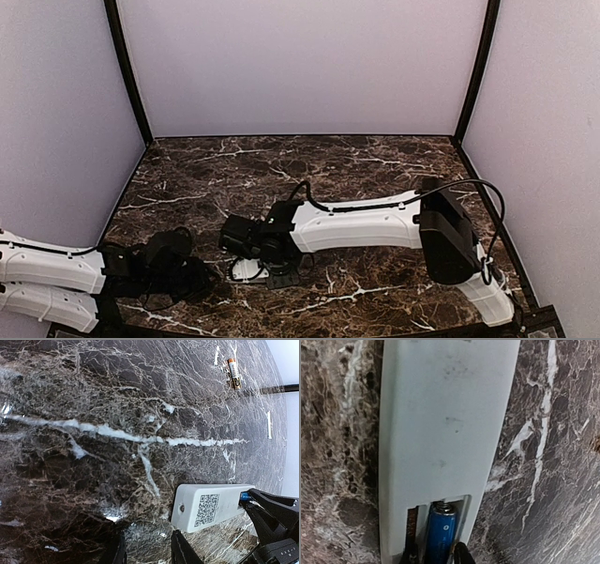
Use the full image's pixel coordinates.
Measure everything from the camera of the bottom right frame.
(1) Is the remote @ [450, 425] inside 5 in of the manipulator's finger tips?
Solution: yes
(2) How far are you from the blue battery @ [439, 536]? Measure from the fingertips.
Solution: Around 1.6 cm, I'd say.
